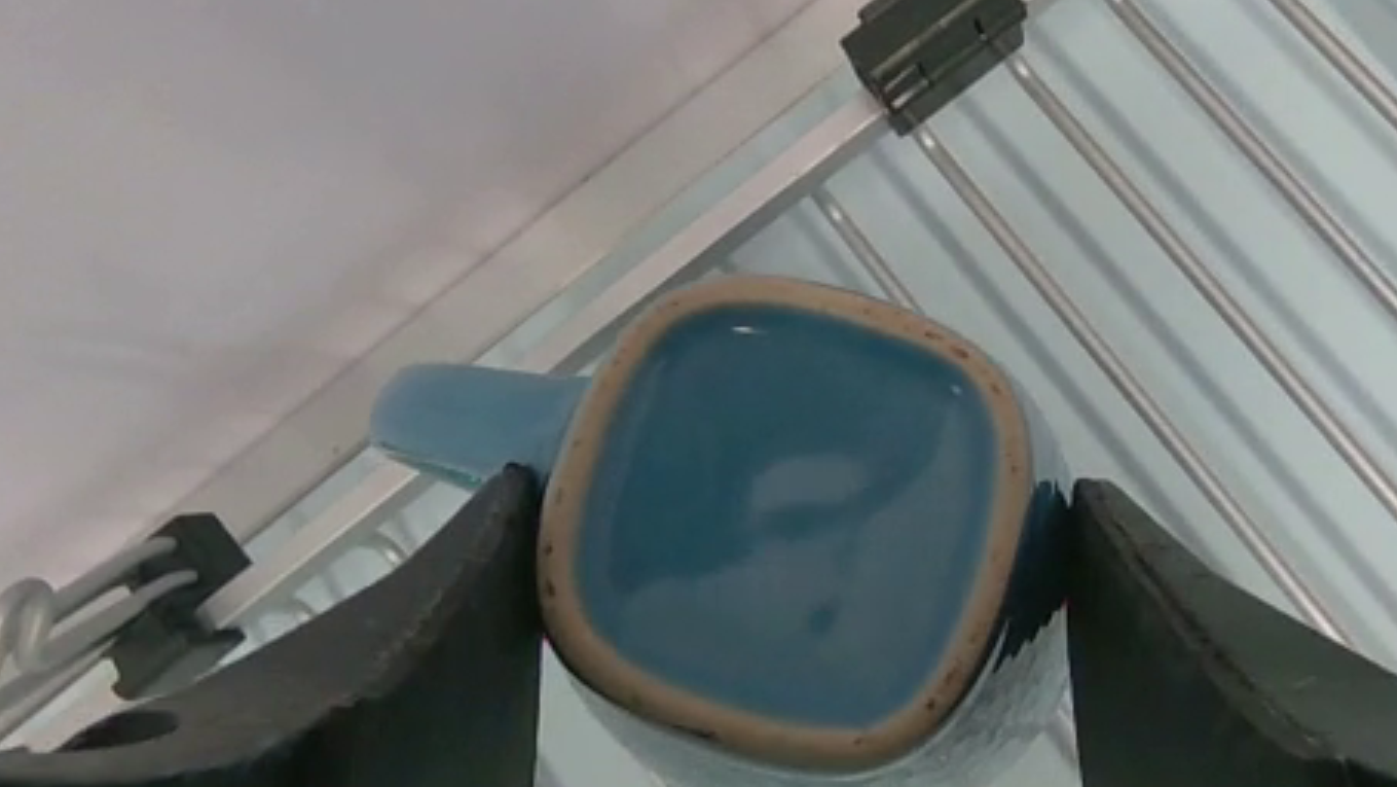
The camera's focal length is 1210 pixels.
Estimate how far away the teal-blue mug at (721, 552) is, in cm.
12.7
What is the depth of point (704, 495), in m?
0.129
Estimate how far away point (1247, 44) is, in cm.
28.1
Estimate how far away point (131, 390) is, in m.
0.286
